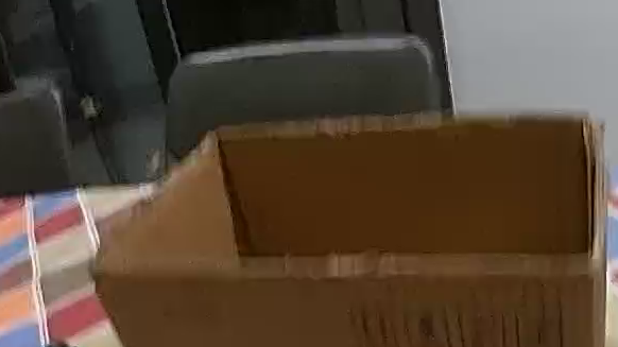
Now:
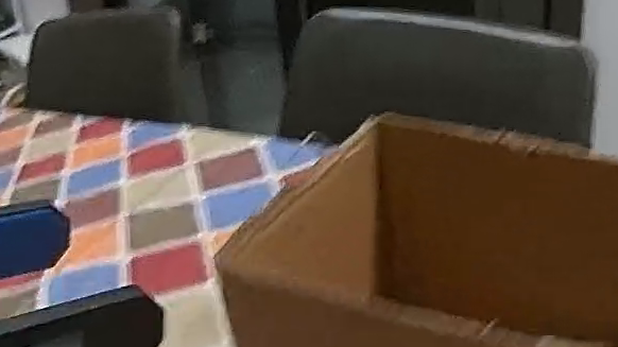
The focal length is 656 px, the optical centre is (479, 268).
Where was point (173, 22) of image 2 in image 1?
[55, 96]
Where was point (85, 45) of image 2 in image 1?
out of view
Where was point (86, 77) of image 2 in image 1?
out of view
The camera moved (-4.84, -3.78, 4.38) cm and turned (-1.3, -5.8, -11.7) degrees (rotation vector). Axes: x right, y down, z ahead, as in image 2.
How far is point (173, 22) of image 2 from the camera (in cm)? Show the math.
Same point in image 1: (55, 96)
Lens distortion: too large to triangulate
Estimated depth ≈ 78.1 cm
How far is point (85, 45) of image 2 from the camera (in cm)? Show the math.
Same point in image 1: out of view, so can't triangulate
Estimated depth ≈ 81.9 cm
